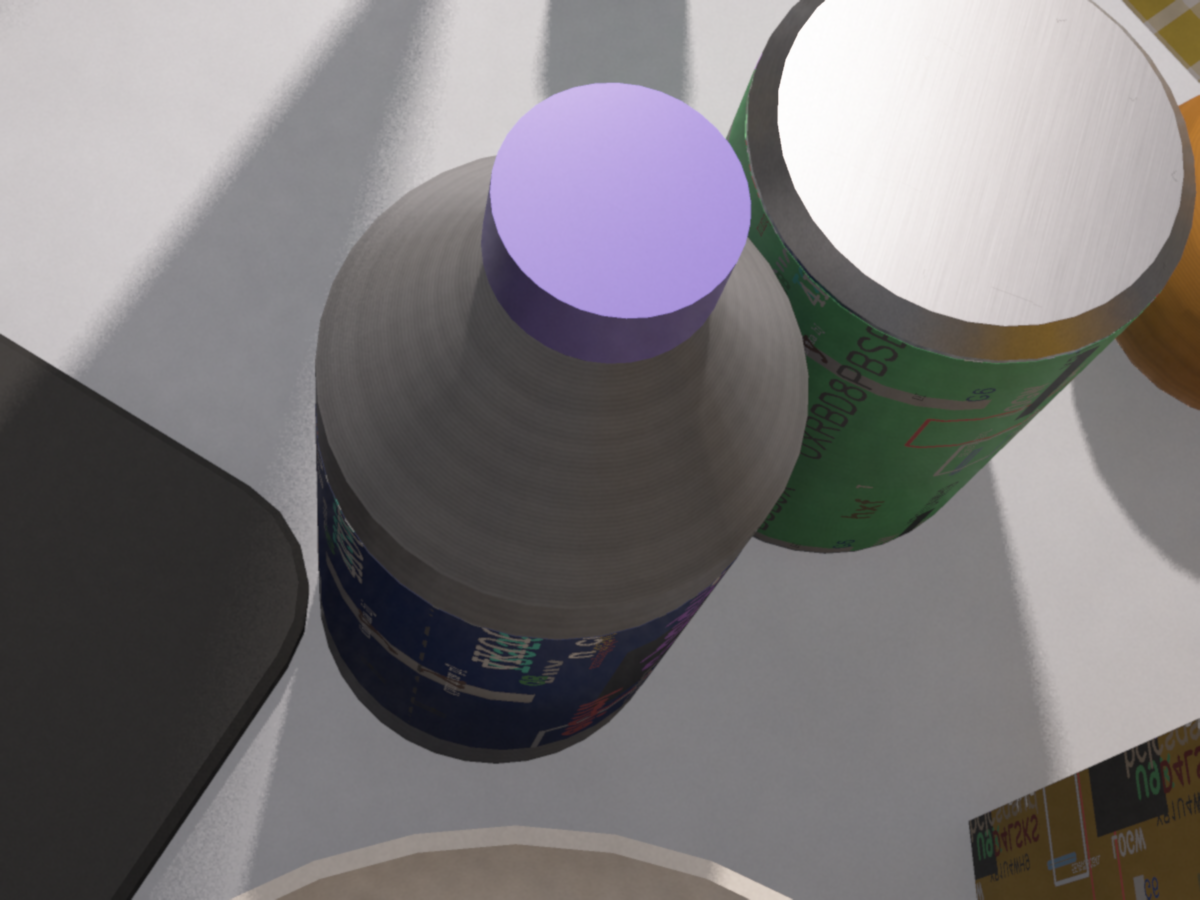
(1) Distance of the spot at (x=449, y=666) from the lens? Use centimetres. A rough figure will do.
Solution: 28
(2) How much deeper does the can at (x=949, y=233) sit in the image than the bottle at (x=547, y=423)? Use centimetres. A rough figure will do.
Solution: 5
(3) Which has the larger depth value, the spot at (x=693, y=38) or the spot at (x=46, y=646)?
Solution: spot at (x=693, y=38)
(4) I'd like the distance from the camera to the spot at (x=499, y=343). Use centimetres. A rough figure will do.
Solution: 22
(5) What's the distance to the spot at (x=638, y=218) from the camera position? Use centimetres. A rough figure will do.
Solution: 20
